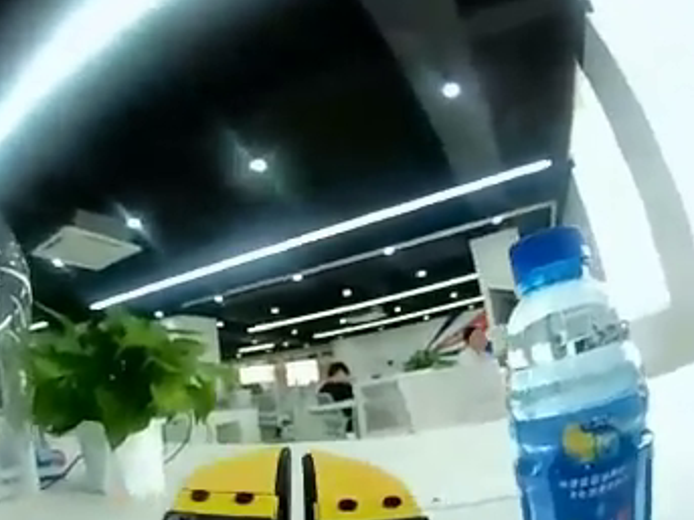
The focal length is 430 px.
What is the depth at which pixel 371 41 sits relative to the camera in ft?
8.002

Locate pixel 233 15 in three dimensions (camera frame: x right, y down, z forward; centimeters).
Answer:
(-61.8, -139.4, 209.9)

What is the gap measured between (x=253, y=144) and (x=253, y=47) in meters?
0.914

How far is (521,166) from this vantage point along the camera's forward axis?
390.7 centimetres

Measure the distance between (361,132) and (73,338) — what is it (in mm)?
2965

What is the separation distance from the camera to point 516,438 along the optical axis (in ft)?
0.556

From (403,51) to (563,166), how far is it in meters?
2.457

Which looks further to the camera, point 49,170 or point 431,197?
point 431,197

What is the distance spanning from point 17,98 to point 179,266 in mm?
2938

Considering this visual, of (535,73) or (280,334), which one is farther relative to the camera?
(280,334)

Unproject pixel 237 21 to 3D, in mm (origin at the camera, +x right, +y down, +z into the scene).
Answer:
(-602, -1371, 2137)

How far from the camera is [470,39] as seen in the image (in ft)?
8.206

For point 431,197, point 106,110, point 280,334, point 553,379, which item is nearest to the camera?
point 553,379

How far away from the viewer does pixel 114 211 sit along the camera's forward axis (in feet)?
11.586

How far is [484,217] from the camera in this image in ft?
16.008

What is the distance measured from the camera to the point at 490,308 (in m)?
4.136

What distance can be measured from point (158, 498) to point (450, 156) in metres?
3.558

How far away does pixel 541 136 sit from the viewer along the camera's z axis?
11.657ft

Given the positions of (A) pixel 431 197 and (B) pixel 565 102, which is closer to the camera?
(B) pixel 565 102

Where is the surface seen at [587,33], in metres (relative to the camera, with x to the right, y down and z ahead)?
(1.638, -1.461, 2.236)

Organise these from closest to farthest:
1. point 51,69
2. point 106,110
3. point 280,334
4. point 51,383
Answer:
point 51,383 < point 51,69 < point 106,110 < point 280,334

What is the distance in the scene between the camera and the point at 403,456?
784mm

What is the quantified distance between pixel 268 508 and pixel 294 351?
228.47 inches
